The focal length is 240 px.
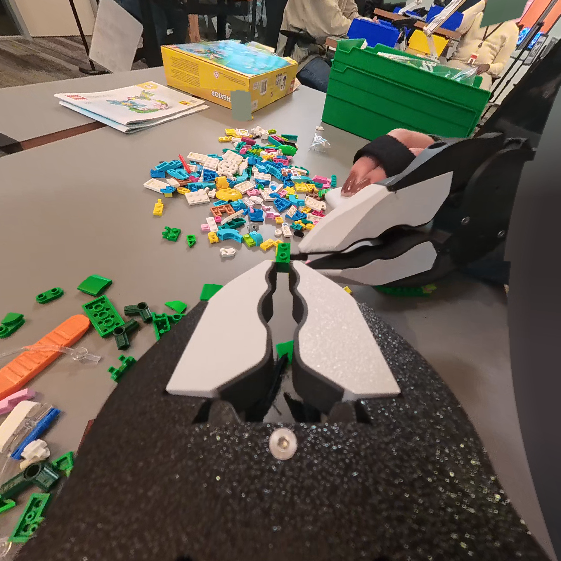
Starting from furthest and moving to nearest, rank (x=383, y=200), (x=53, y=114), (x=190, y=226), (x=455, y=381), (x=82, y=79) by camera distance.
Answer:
1. (x=82, y=79)
2. (x=53, y=114)
3. (x=190, y=226)
4. (x=455, y=381)
5. (x=383, y=200)

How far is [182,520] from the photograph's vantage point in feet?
0.13

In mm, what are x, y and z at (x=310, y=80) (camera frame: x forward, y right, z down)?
(1699, 214, -1441)

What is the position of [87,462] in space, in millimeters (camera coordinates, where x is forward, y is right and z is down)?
(50, -41, 38)

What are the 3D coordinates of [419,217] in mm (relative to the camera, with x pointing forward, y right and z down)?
(139, 82, -37)

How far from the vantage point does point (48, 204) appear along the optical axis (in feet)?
0.76

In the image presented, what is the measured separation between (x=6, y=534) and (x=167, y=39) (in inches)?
121.36

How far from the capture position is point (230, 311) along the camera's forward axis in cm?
9.0

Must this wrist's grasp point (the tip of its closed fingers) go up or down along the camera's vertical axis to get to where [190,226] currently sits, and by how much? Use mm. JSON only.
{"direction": "up", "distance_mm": 48}

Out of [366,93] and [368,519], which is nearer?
[368,519]

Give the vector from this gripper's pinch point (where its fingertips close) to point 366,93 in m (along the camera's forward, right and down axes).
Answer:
(0.313, 0.166, -0.354)

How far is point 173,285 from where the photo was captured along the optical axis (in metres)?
0.20

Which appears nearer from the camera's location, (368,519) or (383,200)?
(368,519)

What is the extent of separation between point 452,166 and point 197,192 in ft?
0.81

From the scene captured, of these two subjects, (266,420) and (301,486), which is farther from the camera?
(266,420)

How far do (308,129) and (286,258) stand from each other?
0.47 meters

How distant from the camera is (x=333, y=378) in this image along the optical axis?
6.7cm

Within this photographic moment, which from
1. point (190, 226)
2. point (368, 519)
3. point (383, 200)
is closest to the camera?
point (368, 519)

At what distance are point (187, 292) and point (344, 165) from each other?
356 millimetres

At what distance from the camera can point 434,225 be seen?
16.1cm

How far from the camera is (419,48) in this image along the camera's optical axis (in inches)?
76.36

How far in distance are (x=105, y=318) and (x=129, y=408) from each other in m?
0.14

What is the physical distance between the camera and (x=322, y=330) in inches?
3.25

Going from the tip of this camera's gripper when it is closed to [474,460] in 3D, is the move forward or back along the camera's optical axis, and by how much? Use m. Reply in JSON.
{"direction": "back", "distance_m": 0.093}

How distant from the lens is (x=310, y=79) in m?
1.70

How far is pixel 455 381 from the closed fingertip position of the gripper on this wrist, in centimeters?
18.1

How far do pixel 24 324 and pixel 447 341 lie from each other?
339 millimetres
